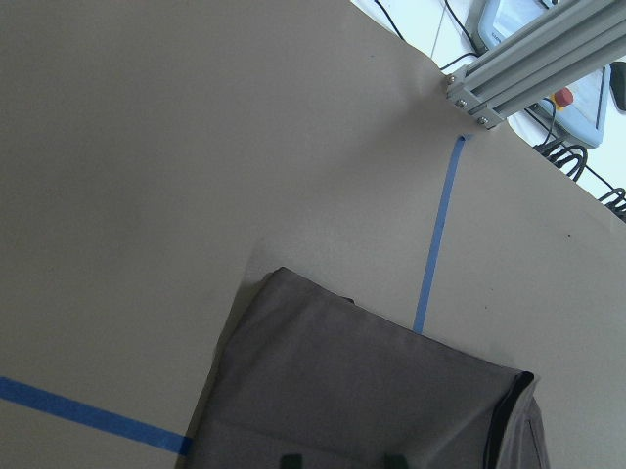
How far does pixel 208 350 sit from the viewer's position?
0.29 metres

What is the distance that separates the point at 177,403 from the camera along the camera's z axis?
0.909 ft

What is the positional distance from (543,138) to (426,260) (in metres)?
0.43

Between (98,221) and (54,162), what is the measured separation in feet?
0.14

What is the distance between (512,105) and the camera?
444 mm

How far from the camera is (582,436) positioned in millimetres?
458

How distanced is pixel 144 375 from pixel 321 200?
7.11 inches

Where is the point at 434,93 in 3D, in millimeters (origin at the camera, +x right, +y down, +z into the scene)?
(123, -146, 462)

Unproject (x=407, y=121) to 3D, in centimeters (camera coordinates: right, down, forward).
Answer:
(9.0, -11.0, 43.4)

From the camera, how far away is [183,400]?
279 mm

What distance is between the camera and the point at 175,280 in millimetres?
293

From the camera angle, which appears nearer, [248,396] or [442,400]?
[248,396]

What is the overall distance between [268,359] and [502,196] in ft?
1.02

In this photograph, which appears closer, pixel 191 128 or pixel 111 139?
pixel 111 139

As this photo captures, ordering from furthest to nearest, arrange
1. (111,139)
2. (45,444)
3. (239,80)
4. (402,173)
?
1. (402,173)
2. (239,80)
3. (111,139)
4. (45,444)

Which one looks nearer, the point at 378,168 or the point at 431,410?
the point at 431,410

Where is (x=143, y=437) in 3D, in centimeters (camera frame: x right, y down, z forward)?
(-9.9, 11.6, 26.4)

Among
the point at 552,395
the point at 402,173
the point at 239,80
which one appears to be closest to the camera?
the point at 239,80

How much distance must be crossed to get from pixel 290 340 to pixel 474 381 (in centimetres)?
18.4

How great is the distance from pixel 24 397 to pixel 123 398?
5.0 cm

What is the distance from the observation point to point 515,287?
458 mm

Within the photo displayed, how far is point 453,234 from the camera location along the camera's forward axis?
0.43 meters

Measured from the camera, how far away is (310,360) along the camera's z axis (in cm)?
32.7
